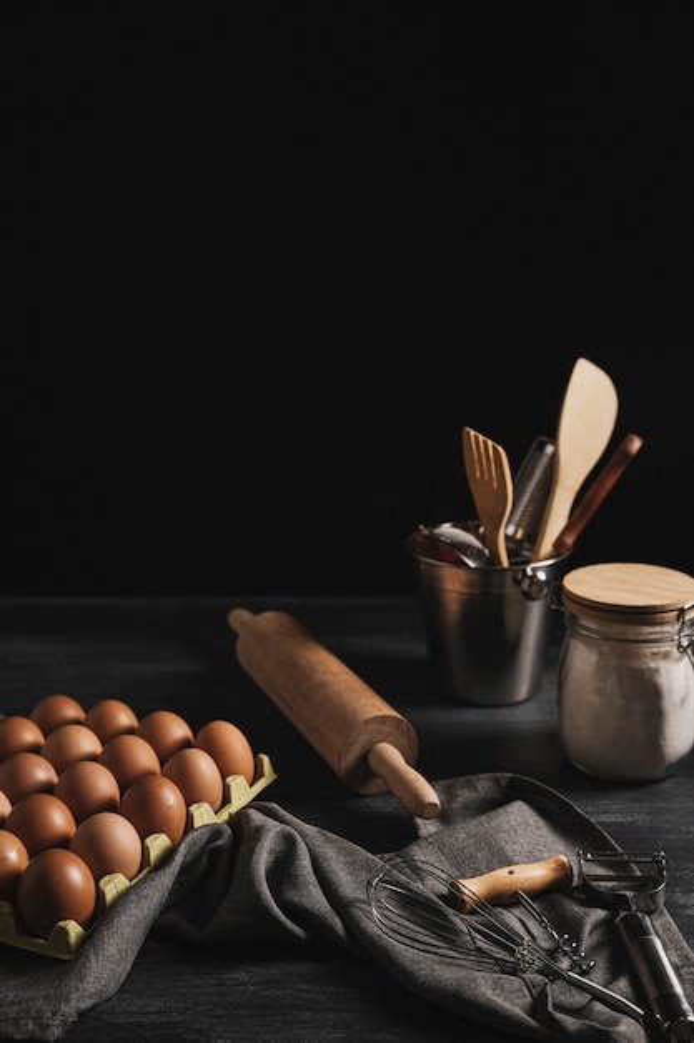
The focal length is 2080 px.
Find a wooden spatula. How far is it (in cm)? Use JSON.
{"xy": [576, 445], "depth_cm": 151.2}
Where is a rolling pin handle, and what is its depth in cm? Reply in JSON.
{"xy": [403, 780], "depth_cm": 133.0}
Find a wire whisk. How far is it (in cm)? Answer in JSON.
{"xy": [466, 935], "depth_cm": 119.5}
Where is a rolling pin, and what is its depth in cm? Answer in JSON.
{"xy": [333, 708], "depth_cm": 141.6}
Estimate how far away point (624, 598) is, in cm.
136.7
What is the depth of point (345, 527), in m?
1.82
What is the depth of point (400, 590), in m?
1.84
